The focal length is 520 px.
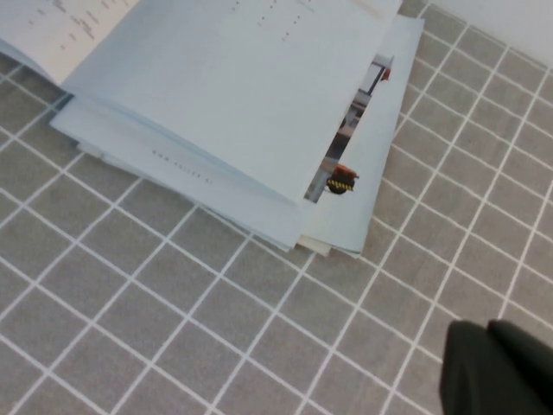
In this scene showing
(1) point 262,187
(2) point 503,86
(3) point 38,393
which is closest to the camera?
(3) point 38,393

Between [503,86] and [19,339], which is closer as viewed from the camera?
[19,339]

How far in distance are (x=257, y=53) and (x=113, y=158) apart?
15.2 cm

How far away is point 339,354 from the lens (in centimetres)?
37.1

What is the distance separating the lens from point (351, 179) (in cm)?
43.2

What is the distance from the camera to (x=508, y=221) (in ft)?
1.49

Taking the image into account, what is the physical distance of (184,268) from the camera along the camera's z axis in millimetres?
377

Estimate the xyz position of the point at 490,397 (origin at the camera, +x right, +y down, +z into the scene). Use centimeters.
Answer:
(3.4, 2.8, 8.3)

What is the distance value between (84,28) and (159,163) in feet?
0.43

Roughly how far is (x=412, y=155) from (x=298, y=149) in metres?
0.11

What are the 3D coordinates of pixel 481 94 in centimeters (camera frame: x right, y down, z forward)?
(20.2, -12.2, 51.7)

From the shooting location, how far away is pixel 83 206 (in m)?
0.38

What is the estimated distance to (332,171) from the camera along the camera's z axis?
430 mm

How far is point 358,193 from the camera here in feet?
1.40

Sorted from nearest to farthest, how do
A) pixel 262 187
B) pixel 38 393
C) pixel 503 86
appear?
pixel 38 393, pixel 262 187, pixel 503 86

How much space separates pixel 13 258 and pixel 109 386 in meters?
0.11

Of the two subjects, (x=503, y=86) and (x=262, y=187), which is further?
(x=503, y=86)

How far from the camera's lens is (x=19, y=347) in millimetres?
332

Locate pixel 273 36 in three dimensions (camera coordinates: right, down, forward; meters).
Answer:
(-0.001, -0.160, 0.461)

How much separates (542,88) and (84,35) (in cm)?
43.9

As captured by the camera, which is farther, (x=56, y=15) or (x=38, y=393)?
(x=56, y=15)

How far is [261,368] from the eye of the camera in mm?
355

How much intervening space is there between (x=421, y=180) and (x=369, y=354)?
165 mm
